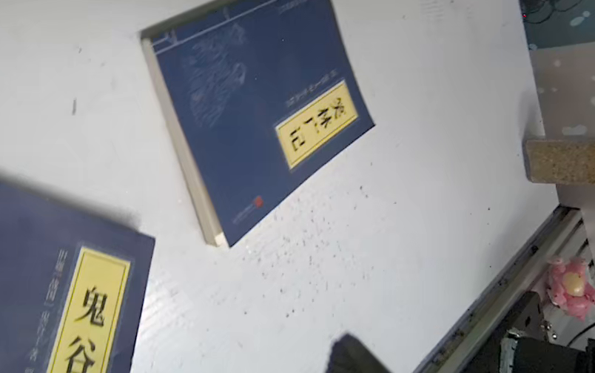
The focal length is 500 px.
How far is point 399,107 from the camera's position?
0.518 m

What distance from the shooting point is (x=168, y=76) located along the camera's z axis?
291mm

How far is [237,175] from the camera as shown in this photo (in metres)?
0.334

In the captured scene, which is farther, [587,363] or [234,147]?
[587,363]

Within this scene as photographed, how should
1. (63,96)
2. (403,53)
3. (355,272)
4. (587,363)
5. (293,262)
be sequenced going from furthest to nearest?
(587,363) → (403,53) → (355,272) → (293,262) → (63,96)

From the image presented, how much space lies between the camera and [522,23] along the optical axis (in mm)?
756

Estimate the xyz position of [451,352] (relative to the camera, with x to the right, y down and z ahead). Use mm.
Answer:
(129, 138, 581)

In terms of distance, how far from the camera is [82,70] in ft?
0.837

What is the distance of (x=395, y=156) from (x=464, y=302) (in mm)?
174

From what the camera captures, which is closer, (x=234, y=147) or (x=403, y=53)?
(x=234, y=147)

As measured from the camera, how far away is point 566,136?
2.776 feet

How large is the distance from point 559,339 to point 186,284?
591mm

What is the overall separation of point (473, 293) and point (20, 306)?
49.2 cm

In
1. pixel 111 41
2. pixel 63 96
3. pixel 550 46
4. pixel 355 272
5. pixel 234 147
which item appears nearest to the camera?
pixel 63 96

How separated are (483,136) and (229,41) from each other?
403 mm

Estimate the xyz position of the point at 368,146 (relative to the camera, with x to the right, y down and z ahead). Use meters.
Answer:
(0.055, -0.035, 0.477)

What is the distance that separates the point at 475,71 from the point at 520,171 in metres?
0.144

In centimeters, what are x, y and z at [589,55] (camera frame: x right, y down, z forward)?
(36.4, -17.2, 79.4)

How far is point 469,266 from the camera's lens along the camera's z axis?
24.25 inches

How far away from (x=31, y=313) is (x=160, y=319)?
89 mm

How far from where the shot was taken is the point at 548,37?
81.3 cm

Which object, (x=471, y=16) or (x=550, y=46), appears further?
(x=550, y=46)

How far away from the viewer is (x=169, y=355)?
314mm
